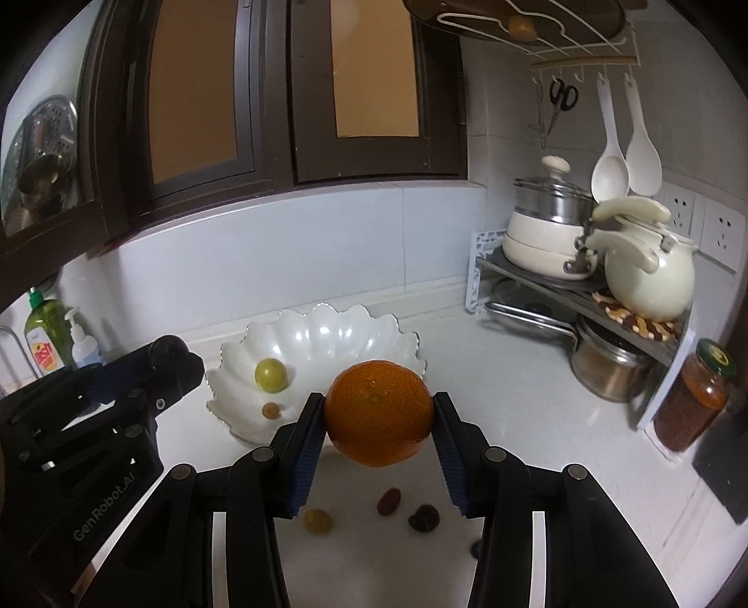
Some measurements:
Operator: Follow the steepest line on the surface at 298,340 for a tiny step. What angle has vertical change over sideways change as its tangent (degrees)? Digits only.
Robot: 48
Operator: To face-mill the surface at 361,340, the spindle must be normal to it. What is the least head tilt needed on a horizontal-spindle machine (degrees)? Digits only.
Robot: 41
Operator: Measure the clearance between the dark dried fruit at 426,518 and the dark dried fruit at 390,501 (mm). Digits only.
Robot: 21
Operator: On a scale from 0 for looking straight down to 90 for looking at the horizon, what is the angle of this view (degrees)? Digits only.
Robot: 63
